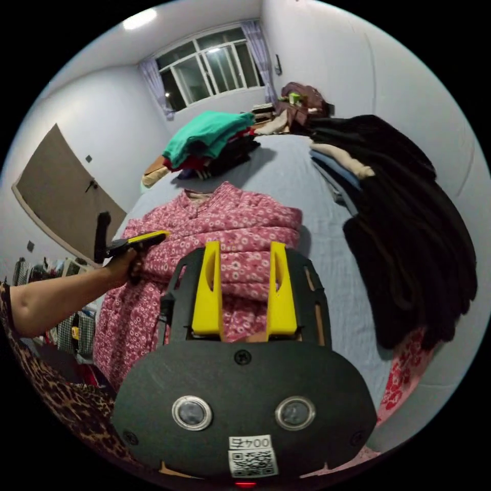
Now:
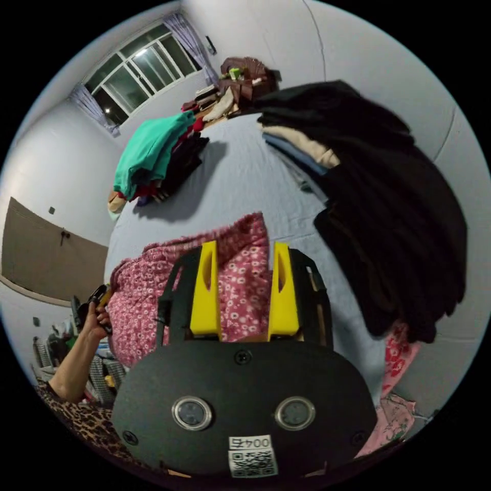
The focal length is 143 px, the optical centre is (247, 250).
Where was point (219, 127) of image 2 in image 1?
[271, 138]
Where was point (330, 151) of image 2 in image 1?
[367, 167]
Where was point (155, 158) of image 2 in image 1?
[214, 138]
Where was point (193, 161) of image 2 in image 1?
[243, 156]
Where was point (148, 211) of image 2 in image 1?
[186, 185]
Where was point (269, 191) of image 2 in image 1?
[307, 195]
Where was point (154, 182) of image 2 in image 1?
[205, 158]
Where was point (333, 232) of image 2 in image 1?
[359, 235]
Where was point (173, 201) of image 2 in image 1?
[214, 182]
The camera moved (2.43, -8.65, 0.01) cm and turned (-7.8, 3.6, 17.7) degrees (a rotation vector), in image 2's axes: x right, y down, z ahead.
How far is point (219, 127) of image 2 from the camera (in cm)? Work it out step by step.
In image 1: (271, 138)
Lens distortion: too large to triangulate
Depth by eye ≈ 50.4 cm
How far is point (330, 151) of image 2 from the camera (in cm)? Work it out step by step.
In image 1: (367, 167)
Lens distortion: too large to triangulate
Depth by eye ≈ 16.7 cm
